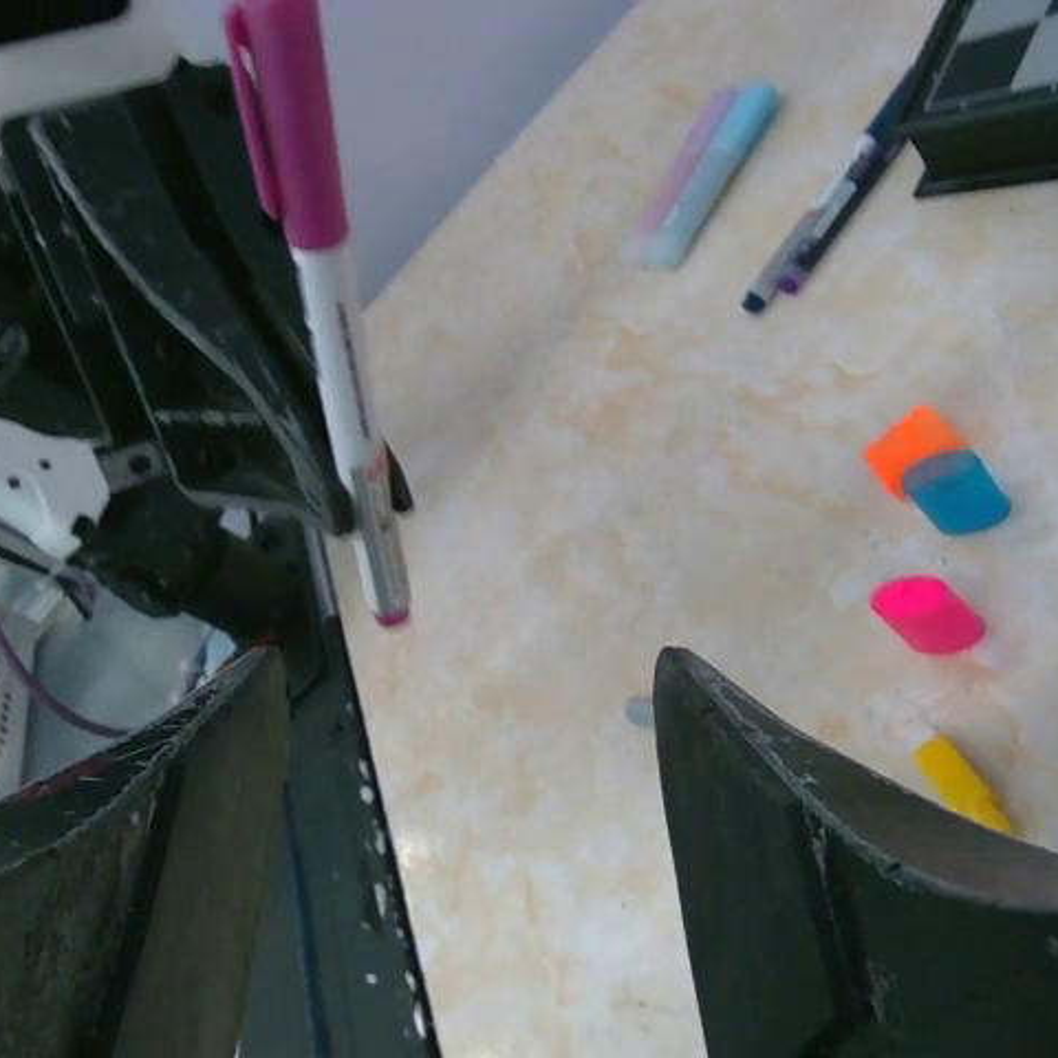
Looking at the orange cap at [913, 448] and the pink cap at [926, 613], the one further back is the orange cap.
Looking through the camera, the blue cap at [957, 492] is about 32.1 cm away.
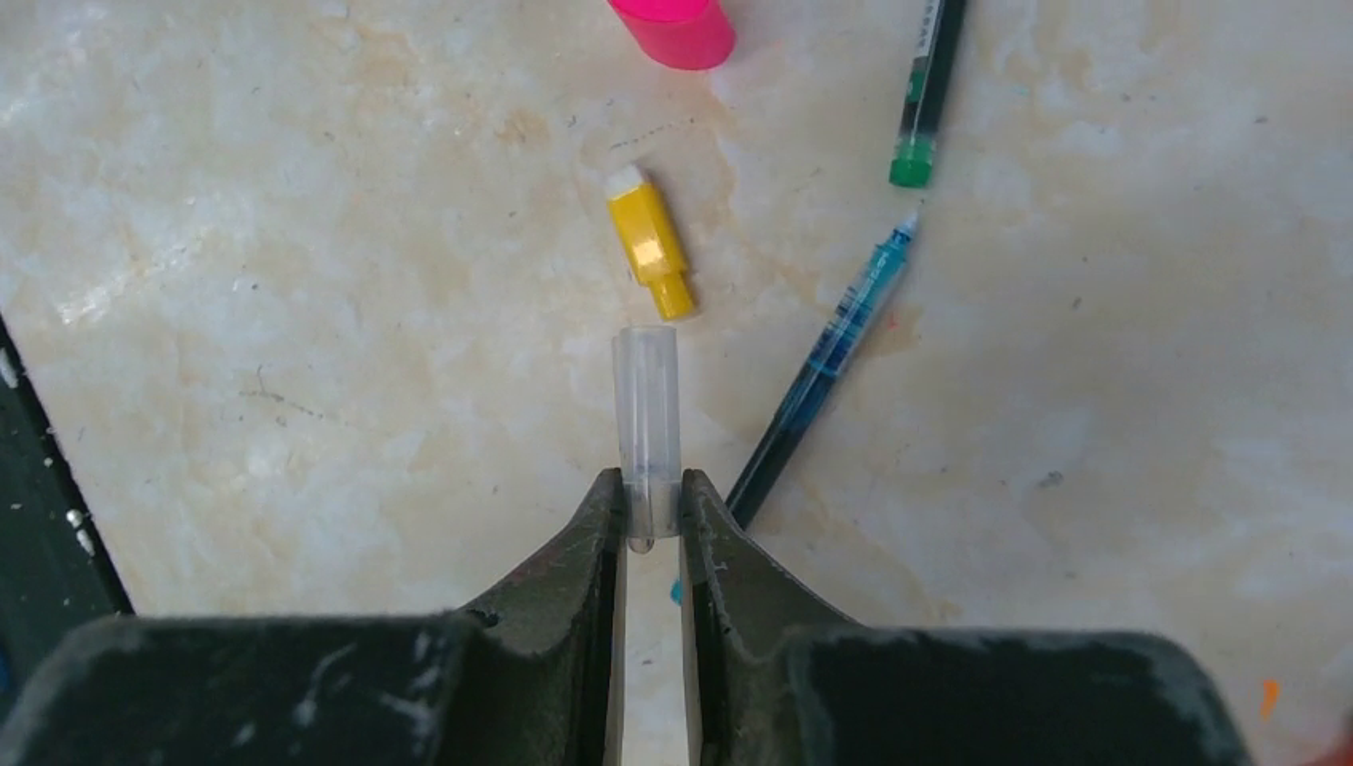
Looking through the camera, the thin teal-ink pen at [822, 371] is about 17.6 cm away.
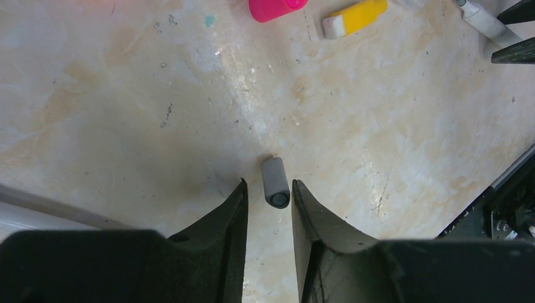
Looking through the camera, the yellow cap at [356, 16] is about 14.7 cm away.
